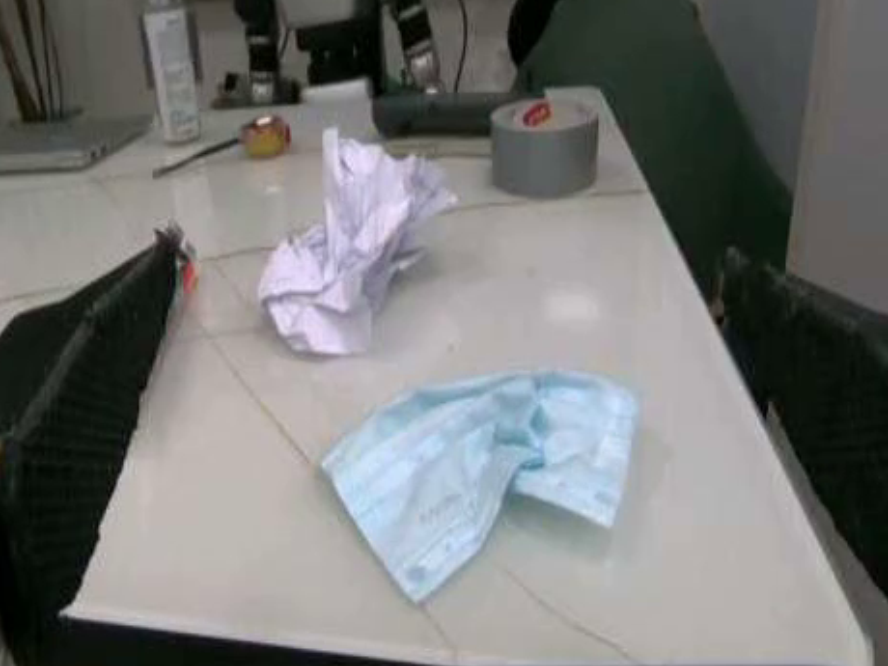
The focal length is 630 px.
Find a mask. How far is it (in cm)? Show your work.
Pixel: (485, 464)
Edges: (352, 522), (636, 409)
Span in pixels = √((636 − 352)² + (522 − 409)²) = 306 px
True span ≈ 14.0 cm
Distance from the camera = focal length × true span / span in pixels = 630 × 14.0 / 306 = 28.8 cm
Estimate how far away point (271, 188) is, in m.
0.68
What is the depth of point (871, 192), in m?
0.72
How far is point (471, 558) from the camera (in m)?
0.27
